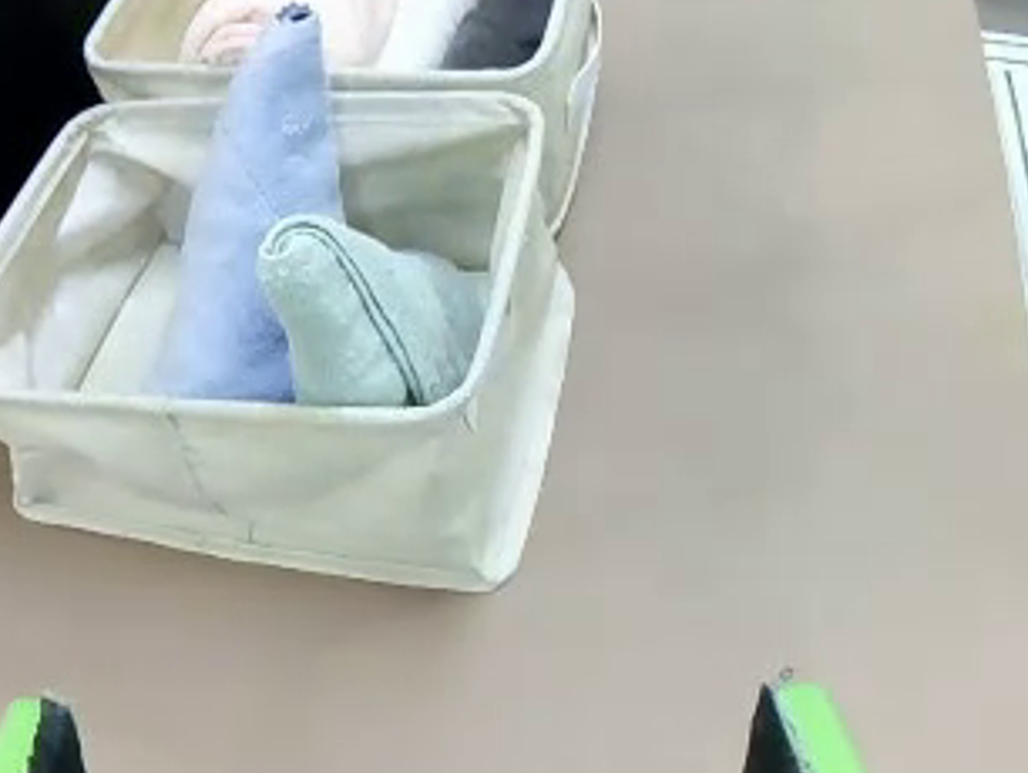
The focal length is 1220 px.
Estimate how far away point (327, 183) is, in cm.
59.3
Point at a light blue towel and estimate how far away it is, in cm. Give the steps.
Pixel: (384, 320)
Edges: (372, 236), (372, 404)
Size in the image = 404 - 236 = 168 px
Physical size ≈ 7.1 cm
Depth = focal length · physical size / size in the image = 1220 · 7.1 / 168 = 51.6 cm
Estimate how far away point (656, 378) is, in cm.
65.2
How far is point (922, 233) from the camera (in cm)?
69.1
